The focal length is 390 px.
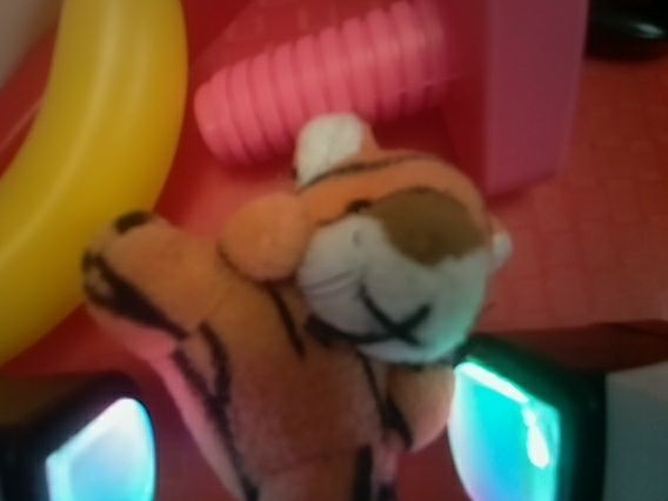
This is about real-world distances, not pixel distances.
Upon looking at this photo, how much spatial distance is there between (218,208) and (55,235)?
2.9 cm

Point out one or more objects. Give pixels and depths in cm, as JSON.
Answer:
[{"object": "banana", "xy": [51, 168], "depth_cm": 5.4}, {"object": "pink screw", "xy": [332, 74], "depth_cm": 6.0}]

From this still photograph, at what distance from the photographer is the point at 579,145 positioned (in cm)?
8.1

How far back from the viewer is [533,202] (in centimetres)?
7.8

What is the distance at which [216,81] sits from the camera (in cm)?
6.5

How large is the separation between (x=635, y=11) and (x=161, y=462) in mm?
132

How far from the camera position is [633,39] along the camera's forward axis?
0.08 meters

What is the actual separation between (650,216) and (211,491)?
10.3 centimetres

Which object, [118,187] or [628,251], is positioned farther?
[628,251]

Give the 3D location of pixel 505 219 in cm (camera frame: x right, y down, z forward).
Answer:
(3.3, -0.6, 7.7)

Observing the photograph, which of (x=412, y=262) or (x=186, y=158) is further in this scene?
(x=186, y=158)

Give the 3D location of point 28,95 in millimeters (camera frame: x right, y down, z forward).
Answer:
(-59, -31, 68)

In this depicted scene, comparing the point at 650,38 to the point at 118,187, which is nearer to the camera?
the point at 118,187

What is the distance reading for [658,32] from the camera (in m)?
0.08

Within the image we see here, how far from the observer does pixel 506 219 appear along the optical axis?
0.254 feet

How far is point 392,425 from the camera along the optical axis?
46 millimetres

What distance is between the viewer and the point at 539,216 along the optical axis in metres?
0.08
